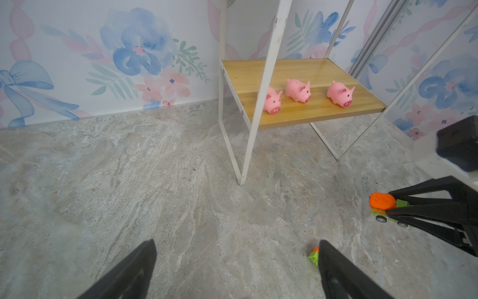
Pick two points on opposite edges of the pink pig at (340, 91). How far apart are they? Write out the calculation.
Physical size ≈ 3.3 cm
Edge pixels: (337, 103), (343, 84)
Size in pixels = √((343 - 337)² + (103 - 84)²) = 20 px
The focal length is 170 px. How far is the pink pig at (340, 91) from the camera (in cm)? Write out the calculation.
Depth = focal length × physical size / size in pixels = 170 × 3.3 / 20 = 28.1 cm
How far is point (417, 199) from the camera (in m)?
0.227
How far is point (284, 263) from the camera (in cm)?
29.3
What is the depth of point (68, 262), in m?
0.261
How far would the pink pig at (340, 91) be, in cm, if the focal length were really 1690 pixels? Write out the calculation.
Depth = focal length × physical size / size in pixels = 1690 × 3.3 / 20 = 278.9 cm
